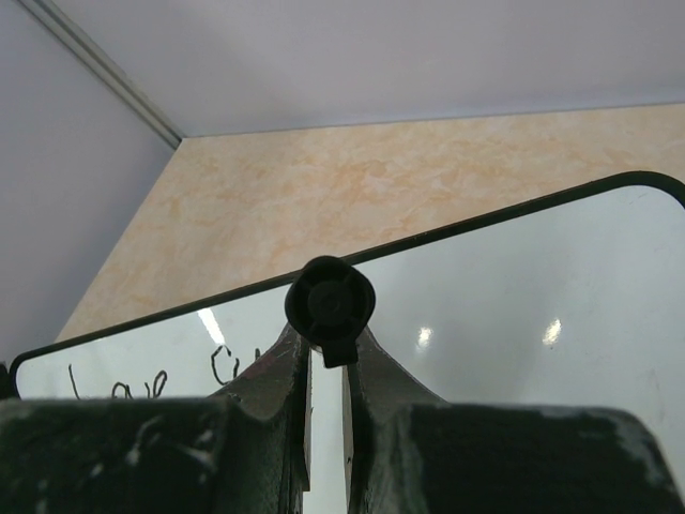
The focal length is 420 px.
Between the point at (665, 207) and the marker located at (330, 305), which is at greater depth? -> point at (665, 207)
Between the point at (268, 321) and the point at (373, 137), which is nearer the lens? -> point at (268, 321)
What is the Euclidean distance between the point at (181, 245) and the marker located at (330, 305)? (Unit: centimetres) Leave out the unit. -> 61.7
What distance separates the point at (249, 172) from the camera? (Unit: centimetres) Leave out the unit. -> 66.3
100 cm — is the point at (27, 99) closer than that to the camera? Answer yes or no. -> yes
